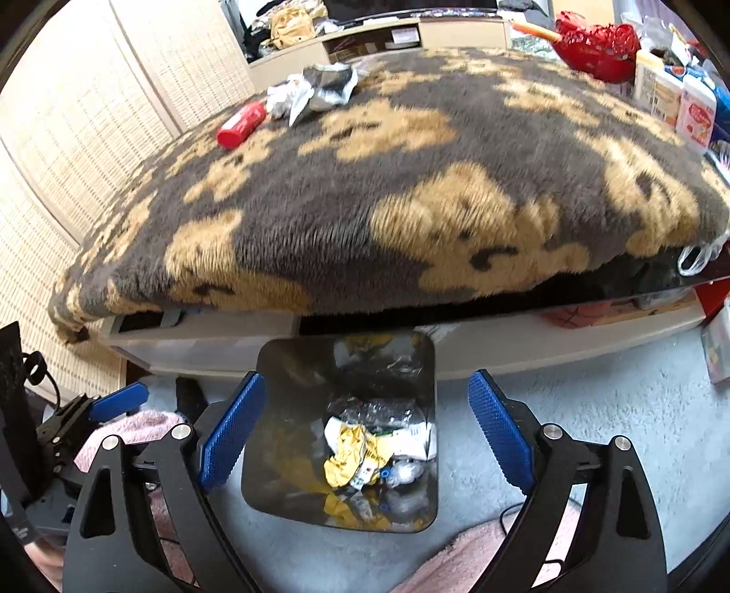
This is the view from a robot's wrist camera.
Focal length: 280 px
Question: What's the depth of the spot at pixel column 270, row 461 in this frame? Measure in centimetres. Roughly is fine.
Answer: Looks like 28 cm.

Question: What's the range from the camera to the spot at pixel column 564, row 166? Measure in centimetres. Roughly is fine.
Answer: Roughly 12 cm from the viewpoint.

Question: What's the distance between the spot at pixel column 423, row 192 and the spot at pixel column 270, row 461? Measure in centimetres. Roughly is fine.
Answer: About 32 cm, straight-line.

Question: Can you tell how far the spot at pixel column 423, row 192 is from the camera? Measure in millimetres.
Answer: Around 134 mm.

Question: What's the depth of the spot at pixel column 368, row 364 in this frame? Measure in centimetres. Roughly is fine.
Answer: The depth is 32 cm.

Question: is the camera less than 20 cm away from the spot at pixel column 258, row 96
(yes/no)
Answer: No

